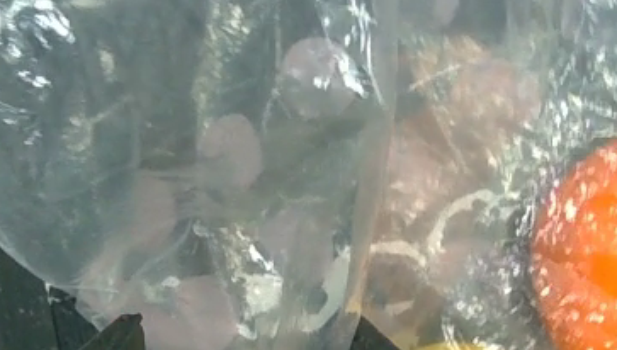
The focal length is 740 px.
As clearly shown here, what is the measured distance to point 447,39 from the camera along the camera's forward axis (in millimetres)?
242

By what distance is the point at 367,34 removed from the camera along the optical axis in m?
0.244

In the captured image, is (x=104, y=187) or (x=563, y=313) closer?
(x=563, y=313)

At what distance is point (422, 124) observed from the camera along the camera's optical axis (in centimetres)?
24.1

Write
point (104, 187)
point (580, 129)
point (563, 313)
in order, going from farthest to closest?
point (104, 187) → point (580, 129) → point (563, 313)

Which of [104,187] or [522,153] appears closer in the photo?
[522,153]

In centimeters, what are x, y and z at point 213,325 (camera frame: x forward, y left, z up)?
(24.5, 3.2, -5.1)

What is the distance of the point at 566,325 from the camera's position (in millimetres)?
207

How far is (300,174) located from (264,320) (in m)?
0.050

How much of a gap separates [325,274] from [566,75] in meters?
0.097

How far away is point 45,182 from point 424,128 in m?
0.133

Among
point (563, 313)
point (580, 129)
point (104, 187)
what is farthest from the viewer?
point (104, 187)

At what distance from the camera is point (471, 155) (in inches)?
9.37

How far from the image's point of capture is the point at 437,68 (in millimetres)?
241

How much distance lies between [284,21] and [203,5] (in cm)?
3.0

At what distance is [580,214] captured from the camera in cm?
20.7

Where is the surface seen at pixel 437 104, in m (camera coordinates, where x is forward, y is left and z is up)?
(0.241, -0.040, 0.022)

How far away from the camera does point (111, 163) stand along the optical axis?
256mm

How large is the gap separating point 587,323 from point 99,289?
157 millimetres

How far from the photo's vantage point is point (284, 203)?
24.7 cm

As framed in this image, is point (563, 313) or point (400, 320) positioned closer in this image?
point (563, 313)

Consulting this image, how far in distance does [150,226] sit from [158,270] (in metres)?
0.016

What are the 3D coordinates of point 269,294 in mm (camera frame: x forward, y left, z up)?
(246, 14, -40)
